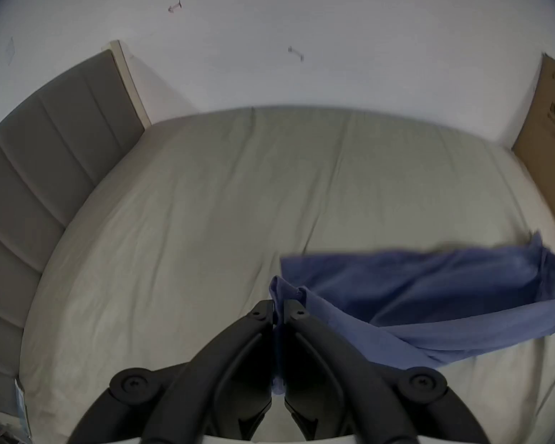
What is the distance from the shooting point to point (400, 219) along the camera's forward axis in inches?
10.67

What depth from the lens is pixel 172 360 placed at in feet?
0.58

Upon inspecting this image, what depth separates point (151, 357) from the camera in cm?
17.7

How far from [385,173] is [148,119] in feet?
2.69

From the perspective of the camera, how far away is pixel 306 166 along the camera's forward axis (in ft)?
1.17

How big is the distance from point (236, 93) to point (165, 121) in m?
0.28

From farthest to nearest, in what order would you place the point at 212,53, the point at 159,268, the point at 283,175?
the point at 212,53 → the point at 283,175 → the point at 159,268

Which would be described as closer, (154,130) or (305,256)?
(305,256)

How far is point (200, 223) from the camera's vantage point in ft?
0.96

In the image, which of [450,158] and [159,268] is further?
[450,158]

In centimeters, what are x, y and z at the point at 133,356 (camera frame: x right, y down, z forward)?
(-17.8, 16.8, 17.5)

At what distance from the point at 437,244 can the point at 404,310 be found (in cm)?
12.1

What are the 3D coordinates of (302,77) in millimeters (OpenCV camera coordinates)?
(69, -404, 477)

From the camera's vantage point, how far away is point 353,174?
33.7cm

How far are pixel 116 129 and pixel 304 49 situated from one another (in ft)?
2.03

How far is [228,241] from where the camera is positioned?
0.890ft

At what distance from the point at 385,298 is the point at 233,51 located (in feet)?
2.16

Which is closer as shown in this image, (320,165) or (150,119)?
(320,165)

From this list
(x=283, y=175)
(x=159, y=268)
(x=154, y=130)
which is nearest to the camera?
(x=159, y=268)

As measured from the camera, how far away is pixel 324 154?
376 mm

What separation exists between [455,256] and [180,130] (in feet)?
2.28

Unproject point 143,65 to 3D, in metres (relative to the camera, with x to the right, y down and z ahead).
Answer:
(-0.455, -0.529, 0.454)

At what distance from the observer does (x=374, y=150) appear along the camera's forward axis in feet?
1.24
